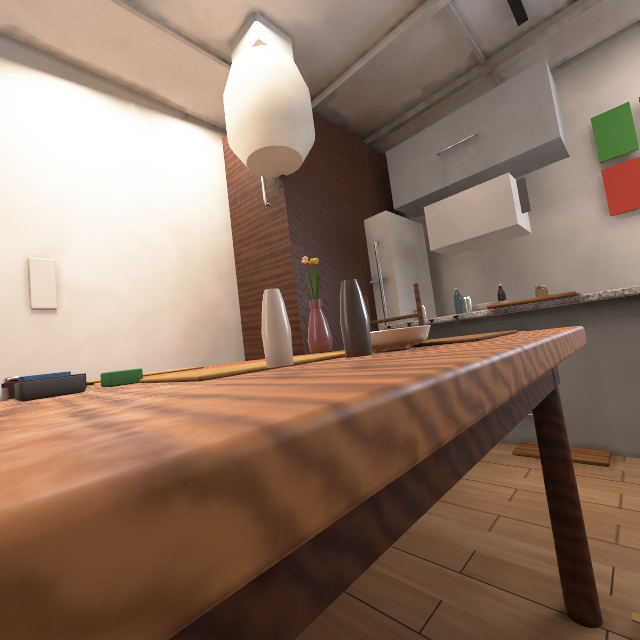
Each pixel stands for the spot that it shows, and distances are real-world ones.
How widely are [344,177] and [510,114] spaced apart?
49.30 inches

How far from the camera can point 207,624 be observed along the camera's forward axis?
18.0 centimetres

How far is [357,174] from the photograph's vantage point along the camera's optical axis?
2.931 meters

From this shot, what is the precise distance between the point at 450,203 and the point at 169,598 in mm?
2691

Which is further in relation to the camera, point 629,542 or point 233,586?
point 629,542

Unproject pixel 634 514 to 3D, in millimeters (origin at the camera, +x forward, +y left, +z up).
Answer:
(1275, -1220, -754)

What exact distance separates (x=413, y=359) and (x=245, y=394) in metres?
0.249

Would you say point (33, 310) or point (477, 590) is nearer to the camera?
point (477, 590)

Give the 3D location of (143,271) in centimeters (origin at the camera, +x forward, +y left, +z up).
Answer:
(230.7, 123.8, 34.0)

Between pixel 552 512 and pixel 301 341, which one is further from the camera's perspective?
pixel 301 341

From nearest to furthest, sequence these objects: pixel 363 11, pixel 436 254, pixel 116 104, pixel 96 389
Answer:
pixel 96 389
pixel 363 11
pixel 116 104
pixel 436 254

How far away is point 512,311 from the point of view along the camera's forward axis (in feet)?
6.636

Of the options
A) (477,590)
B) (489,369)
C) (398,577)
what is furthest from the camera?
(398,577)

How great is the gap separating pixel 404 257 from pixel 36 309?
258.2 centimetres

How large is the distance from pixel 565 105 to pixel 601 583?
3.278 m

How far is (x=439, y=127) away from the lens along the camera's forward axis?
2.680 meters

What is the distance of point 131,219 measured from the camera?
230.0 centimetres

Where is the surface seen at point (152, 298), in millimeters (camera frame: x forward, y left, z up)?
(2323, 1184, 152)

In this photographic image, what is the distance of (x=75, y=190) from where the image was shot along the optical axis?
2087mm

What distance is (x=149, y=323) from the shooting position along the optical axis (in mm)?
2285

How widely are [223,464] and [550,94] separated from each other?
298.4 cm

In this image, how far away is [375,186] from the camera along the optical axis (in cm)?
312.2

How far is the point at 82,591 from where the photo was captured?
0.304 feet
